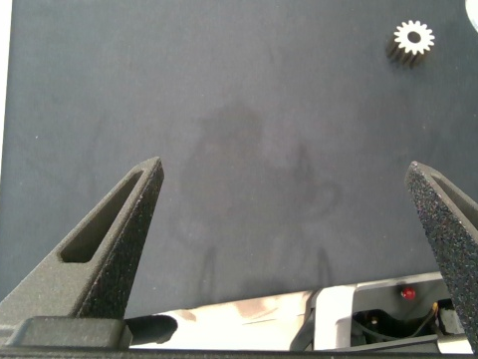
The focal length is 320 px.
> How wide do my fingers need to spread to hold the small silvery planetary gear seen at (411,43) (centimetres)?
around 3.9 cm
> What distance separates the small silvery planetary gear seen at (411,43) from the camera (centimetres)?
around 34.0 cm
